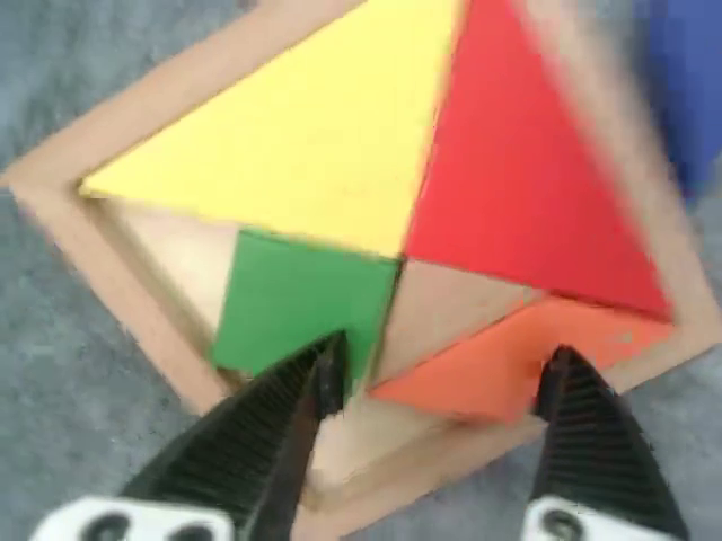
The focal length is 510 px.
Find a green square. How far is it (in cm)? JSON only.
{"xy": [295, 292], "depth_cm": 11.5}
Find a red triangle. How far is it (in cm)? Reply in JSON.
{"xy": [517, 205], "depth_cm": 11.1}
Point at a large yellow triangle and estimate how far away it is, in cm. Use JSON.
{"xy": [311, 149], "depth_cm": 10.5}
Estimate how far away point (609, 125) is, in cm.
10.8
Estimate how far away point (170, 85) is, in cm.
10.3
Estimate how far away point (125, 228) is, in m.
0.112
